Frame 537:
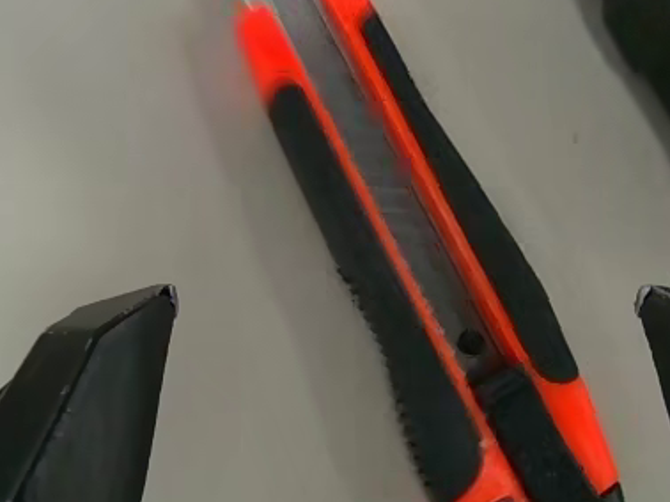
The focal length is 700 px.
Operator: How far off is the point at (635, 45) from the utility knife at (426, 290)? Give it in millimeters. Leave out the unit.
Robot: 72
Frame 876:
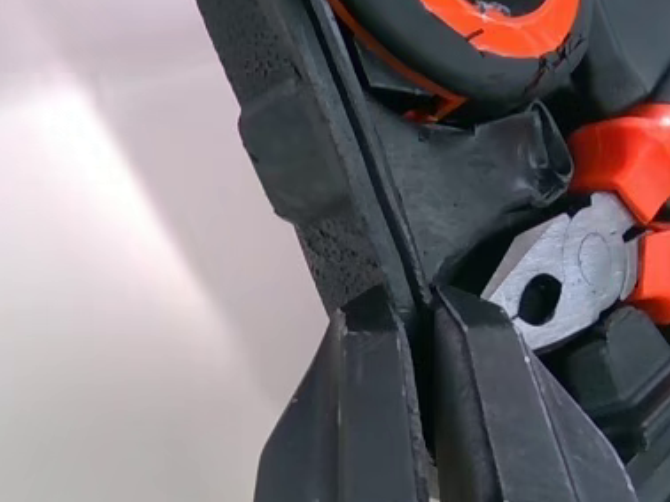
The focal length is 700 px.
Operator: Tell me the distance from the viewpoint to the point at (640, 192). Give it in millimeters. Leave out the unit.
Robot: 121
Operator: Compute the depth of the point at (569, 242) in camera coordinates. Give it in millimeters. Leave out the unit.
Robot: 115
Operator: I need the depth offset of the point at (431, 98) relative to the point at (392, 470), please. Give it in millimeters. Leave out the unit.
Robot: 40
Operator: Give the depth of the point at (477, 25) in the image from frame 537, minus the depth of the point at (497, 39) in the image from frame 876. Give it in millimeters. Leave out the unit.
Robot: 55
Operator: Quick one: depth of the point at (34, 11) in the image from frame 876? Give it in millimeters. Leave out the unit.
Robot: 210
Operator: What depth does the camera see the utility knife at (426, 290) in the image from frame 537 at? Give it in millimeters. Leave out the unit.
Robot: 142
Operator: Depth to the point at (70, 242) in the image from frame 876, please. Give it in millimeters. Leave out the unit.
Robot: 167
